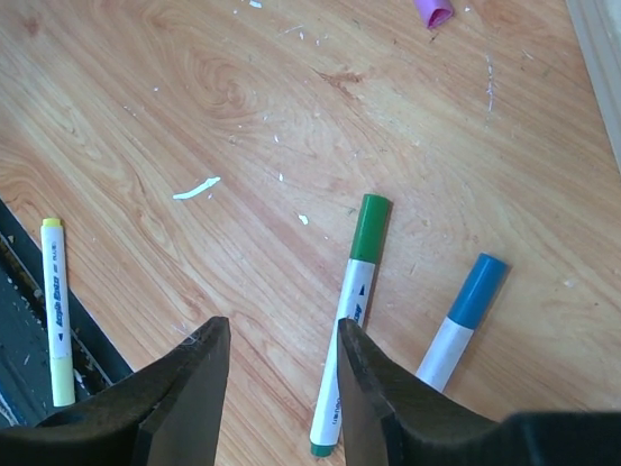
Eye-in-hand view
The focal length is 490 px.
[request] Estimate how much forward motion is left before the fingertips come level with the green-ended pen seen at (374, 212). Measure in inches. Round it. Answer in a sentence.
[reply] The approach depth from the fingertips to the green-ended pen seen at (374, 212) is about 3in.
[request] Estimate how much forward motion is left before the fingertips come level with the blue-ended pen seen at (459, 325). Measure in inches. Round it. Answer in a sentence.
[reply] The approach depth from the fingertips to the blue-ended pen seen at (459, 325) is about 1in.
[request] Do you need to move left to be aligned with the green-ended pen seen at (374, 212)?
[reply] No
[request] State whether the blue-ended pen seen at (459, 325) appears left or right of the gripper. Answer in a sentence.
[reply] The blue-ended pen seen at (459, 325) lies to the gripper's right.
